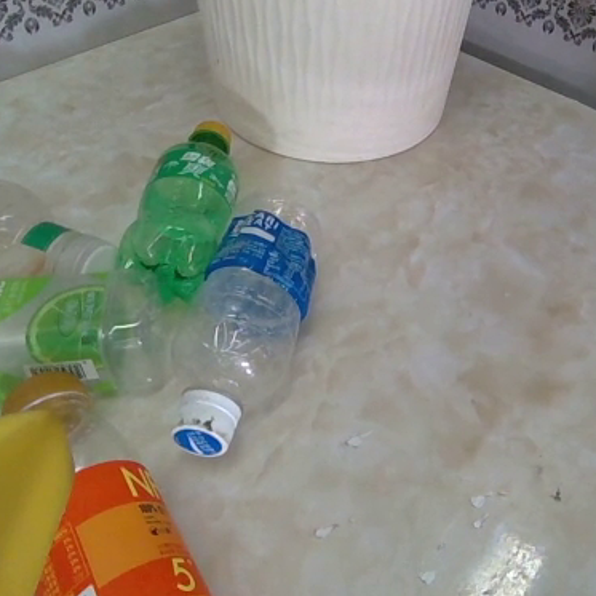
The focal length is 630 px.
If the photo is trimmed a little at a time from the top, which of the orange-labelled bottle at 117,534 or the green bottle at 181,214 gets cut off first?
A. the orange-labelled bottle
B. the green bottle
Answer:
B.
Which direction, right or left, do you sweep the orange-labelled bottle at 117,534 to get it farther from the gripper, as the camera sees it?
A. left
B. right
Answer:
A.
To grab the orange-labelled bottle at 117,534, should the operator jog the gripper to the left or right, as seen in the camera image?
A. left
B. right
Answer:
A.
